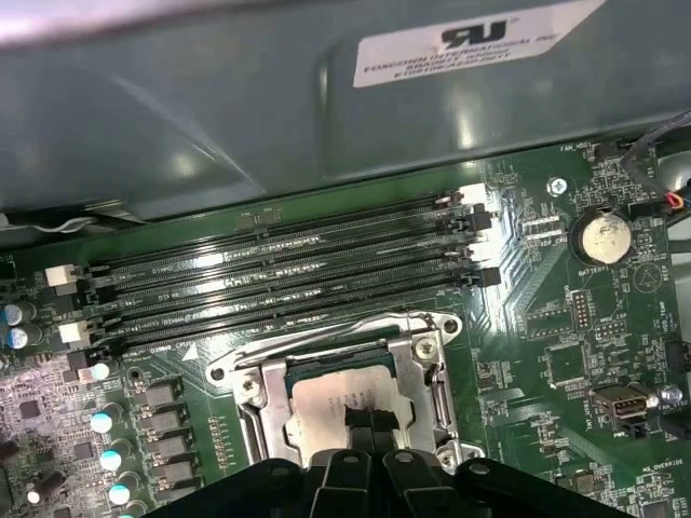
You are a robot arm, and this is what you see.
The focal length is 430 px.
- Work out how far the metal-framed socket @ <249, 381> is from the camera's viewpoint. Report lengths in millimeters. A rough figure will do. Format: JSON
- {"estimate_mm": 166}
- how far away is the cpu @ <317, 396> from the surface at <415, 366>
Report lengths in millimeters. A rough figure will do. Format: JSON
- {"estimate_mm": 39}
- Compute the depth of the cpu @ <317, 396> in camera coordinates. Report lengths in millimeters. A rough figure will do. Format: JSON
- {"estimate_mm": 165}
- Distance of the surface at <141, 492> from the lens, in millimeters? A rough figure will do. Format: JSON
- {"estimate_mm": 172}
- What distance is the surface at <344, 268> from the camera at, in millimeters? A rough figure will do. Format: JSON
- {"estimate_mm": 168}
- If you measured straight from the surface at <639, 141> to the metal-framed socket @ <249, 381> with a ruler, what would you get, in millimeters? A rough figure will do. Format: JSON
- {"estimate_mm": 171}
